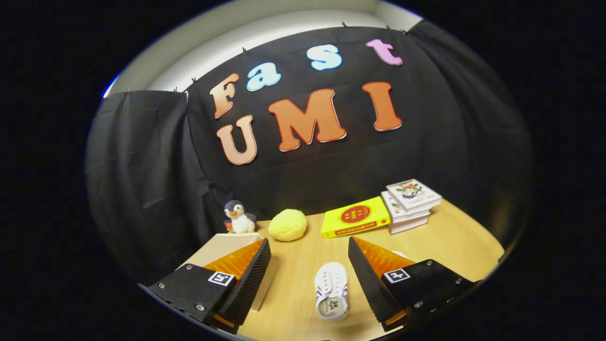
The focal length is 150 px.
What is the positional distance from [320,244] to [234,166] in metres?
0.777

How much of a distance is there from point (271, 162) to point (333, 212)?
47.4 centimetres

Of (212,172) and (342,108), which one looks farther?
(212,172)

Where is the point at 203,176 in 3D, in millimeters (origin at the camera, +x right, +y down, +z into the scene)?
(-808, -2, 1005)

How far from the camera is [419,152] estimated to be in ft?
2.292

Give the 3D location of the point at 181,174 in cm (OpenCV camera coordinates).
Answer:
(-92.9, -1.4, 85.7)

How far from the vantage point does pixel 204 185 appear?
98.7 centimetres

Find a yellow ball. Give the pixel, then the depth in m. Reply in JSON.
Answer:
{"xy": [287, 225], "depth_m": 0.580}

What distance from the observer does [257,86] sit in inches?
30.20

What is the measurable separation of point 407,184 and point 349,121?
467 millimetres

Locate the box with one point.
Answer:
[227,246]

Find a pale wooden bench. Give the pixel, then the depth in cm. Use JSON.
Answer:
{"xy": [303, 289], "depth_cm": 32.6}

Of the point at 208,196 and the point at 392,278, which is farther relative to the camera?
the point at 208,196

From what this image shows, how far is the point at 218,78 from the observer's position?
79.5 centimetres

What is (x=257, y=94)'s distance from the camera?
0.783 m

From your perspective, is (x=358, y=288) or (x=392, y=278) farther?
(x=358, y=288)

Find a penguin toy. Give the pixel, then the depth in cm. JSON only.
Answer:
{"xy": [239, 217], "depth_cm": 69.1}

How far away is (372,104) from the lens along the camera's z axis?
26.82 inches

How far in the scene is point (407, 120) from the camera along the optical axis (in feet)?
2.178

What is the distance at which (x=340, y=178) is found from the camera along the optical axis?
2.725 ft

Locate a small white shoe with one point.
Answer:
[331,291]

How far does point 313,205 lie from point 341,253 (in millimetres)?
467
